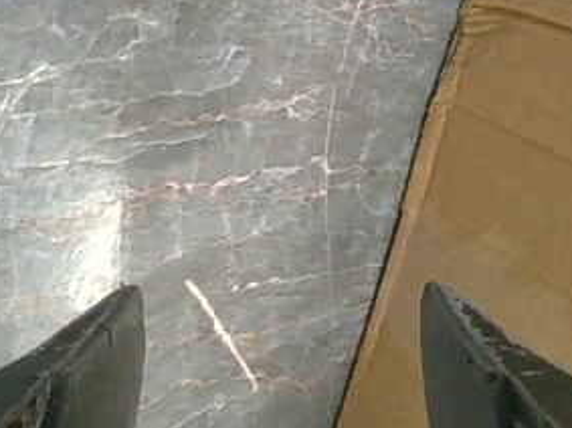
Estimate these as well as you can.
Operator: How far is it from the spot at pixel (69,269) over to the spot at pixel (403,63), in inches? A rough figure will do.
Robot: About 5 inches
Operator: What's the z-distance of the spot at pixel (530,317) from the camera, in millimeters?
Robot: About 258 millimeters
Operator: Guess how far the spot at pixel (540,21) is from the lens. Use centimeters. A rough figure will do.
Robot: About 24 centimeters
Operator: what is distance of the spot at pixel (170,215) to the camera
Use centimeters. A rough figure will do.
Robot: About 22 centimeters
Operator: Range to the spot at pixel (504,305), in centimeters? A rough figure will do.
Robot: About 26 centimeters
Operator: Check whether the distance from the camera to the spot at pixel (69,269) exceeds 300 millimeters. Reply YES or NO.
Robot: NO
